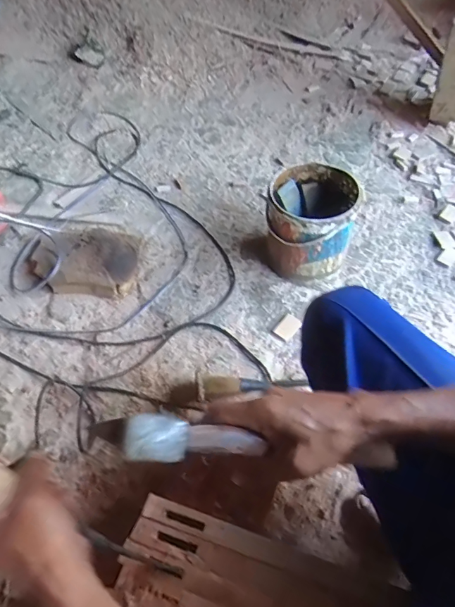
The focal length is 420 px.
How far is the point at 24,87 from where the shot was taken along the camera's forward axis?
55.18 inches

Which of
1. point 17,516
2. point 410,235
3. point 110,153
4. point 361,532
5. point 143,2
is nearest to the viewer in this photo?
point 17,516

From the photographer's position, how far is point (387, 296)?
90.1cm

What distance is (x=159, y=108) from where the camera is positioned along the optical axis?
1.30 metres

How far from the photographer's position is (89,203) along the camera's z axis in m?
1.08

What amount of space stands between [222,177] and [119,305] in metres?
0.46

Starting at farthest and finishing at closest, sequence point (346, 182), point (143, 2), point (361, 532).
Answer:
point (143, 2)
point (346, 182)
point (361, 532)

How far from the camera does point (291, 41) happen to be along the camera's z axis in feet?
4.66

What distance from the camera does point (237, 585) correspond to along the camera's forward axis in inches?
19.78

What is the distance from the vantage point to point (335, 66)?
1.34 metres

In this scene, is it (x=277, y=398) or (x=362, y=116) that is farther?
(x=362, y=116)

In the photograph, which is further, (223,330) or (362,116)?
(362,116)

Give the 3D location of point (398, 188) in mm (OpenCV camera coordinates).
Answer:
(447, -301, 1088)

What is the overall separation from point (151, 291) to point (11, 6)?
1283mm

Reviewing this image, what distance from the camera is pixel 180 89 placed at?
4.376 ft

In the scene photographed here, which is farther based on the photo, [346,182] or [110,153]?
[110,153]

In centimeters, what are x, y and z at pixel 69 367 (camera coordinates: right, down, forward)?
(-31.3, 12.6, 83.4)

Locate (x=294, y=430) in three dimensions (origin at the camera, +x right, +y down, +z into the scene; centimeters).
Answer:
(5.5, 10.5, 34.2)

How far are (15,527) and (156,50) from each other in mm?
1450

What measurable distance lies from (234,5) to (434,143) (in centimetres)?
85.1

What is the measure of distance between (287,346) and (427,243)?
1.464 feet

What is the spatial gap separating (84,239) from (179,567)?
717mm

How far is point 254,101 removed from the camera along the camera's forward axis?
1.30m
